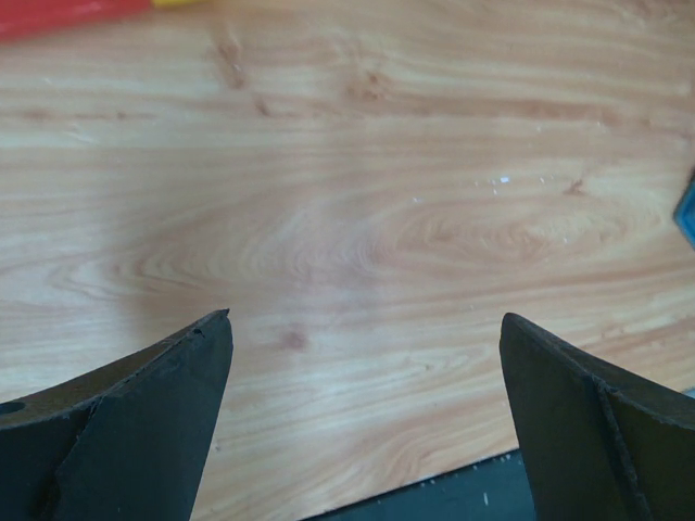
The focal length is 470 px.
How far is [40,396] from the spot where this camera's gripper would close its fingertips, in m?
0.089

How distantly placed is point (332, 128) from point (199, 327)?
7.97 inches

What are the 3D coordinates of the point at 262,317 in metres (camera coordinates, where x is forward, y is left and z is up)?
(0.284, 0.051, -0.034)

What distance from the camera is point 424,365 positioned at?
12.93 inches

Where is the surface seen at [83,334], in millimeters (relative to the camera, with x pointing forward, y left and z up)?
(249, 137, -39)

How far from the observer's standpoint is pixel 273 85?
0.283m

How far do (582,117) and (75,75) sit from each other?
0.362m

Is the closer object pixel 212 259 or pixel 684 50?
pixel 212 259

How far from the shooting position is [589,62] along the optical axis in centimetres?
38.3

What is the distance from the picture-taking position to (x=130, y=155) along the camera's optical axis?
0.838 feet

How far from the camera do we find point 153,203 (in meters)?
0.260

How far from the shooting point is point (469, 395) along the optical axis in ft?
1.130

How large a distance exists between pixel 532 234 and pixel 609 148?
11.6cm

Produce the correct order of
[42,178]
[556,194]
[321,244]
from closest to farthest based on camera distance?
[42,178] < [321,244] < [556,194]

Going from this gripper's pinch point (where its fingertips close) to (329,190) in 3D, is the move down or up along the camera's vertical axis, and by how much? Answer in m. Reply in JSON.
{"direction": "up", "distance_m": 0.063}

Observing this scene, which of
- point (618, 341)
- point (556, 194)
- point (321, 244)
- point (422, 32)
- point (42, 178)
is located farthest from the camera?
point (618, 341)

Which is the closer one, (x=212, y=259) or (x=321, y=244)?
(x=212, y=259)

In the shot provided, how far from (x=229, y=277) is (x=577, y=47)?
333 mm

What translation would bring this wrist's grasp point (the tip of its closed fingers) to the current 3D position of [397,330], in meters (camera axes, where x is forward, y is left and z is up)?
(0.171, -0.029, -0.029)

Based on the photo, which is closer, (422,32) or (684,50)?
(422,32)

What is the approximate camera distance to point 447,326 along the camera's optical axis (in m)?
0.335

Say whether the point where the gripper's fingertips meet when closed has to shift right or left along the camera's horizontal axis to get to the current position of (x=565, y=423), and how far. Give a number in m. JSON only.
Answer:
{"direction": "right", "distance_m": 0.041}

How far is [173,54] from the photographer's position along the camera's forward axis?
0.262 m

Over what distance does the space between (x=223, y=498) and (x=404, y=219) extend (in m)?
0.207

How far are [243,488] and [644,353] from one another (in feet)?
1.211

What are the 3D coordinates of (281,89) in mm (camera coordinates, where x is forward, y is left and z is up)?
(285, 39, 103)

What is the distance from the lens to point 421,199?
1.065 feet
